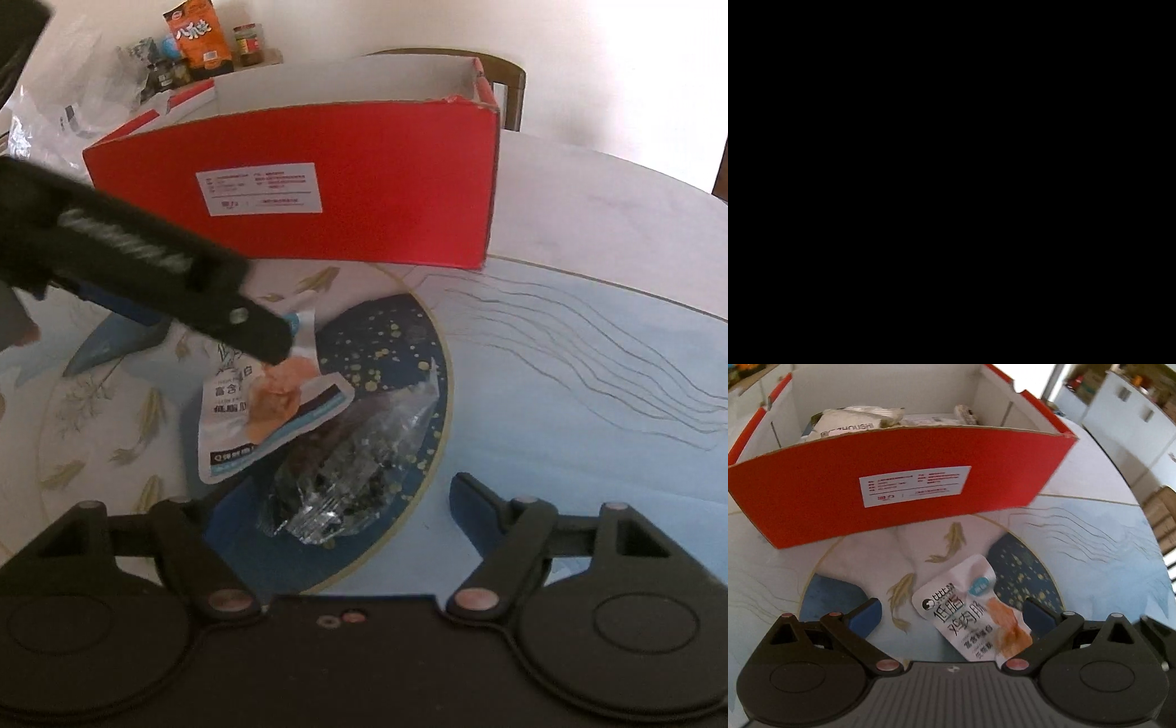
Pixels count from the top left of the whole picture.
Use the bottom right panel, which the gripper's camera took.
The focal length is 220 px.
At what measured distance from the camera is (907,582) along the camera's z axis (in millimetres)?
181

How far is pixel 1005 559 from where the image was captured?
20.9 cm

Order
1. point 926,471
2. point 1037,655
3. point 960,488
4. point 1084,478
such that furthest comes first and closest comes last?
point 1084,478 > point 960,488 > point 926,471 > point 1037,655

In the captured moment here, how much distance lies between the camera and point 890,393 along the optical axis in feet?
0.828

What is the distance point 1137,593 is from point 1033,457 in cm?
24.8

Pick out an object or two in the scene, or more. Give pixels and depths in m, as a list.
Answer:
- red box (896, 498): 0.165 m
- table (1088, 551): 0.238 m

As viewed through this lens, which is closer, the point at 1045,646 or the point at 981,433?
the point at 1045,646

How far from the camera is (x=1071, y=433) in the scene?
15.8 cm

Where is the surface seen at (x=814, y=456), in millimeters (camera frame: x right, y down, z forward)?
(-78, -51, 101)

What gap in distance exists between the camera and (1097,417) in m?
1.659

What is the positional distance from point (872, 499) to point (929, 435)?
0.067 metres

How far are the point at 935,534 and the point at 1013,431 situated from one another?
0.116 metres

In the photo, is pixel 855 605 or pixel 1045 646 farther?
pixel 855 605

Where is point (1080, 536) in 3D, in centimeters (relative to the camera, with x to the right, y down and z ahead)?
(16.3, -1.2, 24.6)

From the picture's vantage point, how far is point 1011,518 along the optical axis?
236 millimetres

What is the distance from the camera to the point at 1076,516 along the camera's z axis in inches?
10.32

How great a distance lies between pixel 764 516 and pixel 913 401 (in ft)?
0.860

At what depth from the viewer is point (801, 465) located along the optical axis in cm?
10.2
